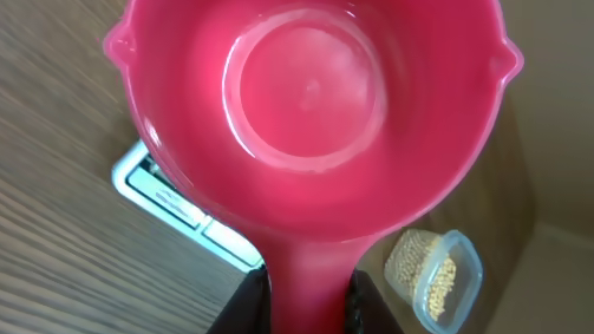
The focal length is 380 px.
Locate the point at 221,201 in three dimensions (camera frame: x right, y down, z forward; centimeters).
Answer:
(-1.8, 0.8, 9.2)

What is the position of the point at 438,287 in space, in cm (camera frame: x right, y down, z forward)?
(18.7, 15.9, 50.2)

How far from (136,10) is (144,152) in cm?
17.5

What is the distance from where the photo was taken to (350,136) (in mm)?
128

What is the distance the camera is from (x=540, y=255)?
2.787 ft

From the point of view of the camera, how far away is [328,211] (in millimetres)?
108

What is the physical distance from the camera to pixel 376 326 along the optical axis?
6.7 centimetres

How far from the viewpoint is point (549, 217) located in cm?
85.4

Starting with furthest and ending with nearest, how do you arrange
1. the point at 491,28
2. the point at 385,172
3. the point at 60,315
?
the point at 60,315
the point at 385,172
the point at 491,28

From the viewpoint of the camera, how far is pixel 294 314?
3.30 inches

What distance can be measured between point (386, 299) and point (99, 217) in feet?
1.313

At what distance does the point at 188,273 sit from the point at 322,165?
0.228m

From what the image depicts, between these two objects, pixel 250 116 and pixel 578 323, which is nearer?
pixel 250 116

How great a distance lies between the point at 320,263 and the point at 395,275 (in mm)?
435

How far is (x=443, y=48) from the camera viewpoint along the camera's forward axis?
10.4 cm

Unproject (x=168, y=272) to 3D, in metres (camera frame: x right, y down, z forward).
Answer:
(-0.100, 0.081, 0.302)

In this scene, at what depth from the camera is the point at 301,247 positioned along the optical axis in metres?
0.085

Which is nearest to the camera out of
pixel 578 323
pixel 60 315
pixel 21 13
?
pixel 21 13

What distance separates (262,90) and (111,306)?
0.761 ft

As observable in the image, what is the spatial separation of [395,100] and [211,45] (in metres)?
0.060

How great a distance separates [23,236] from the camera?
233 mm

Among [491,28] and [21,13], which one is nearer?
[491,28]

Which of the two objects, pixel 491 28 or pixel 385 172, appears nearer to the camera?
pixel 491 28
